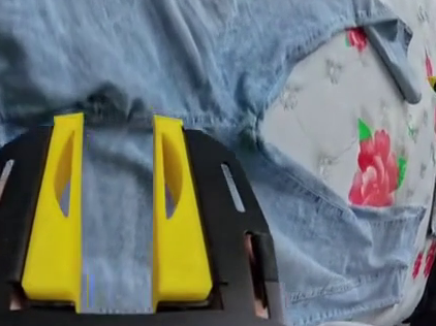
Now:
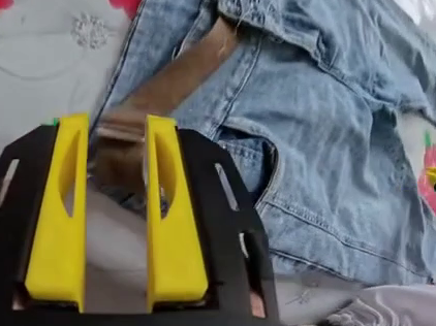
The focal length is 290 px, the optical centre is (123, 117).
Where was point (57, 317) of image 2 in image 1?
on the gripper
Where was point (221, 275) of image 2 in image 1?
on the gripper
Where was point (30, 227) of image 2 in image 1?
on the gripper
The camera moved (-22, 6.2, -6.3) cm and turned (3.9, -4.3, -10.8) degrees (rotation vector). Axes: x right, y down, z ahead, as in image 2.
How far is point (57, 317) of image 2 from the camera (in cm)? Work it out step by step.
In image 1: it moves with the camera, so can't triangulate
Depth by eye ≈ 5.0 cm
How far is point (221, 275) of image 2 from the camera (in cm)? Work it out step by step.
In image 1: it moves with the camera, so can't triangulate
Depth by eye ≈ 6.3 cm
